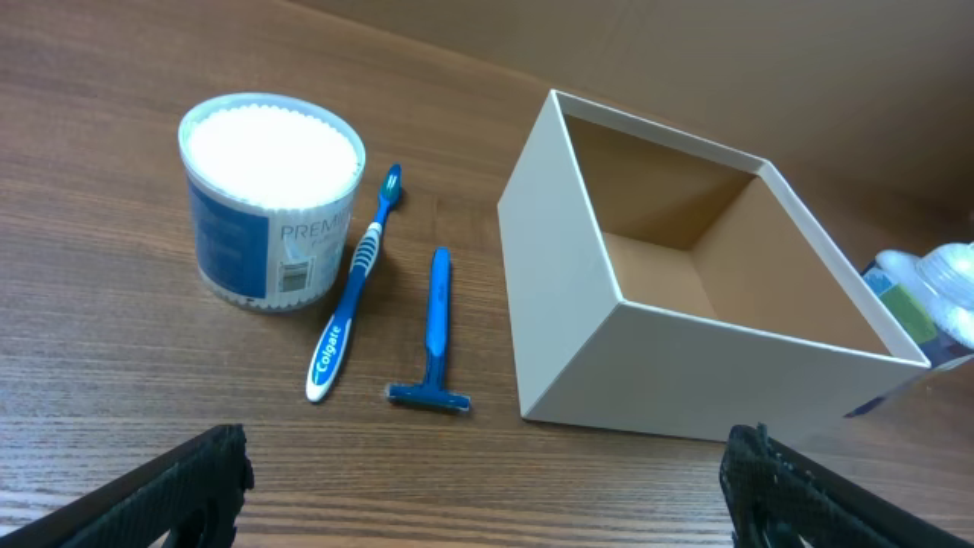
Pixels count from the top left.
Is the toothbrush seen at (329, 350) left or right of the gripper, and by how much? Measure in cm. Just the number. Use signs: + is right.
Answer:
-7.8
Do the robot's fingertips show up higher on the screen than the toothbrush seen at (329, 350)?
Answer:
no
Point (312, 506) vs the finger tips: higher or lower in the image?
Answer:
lower
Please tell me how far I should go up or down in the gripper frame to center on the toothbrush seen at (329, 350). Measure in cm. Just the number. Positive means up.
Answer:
-6.9
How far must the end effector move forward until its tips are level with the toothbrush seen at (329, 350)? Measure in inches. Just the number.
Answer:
5.2
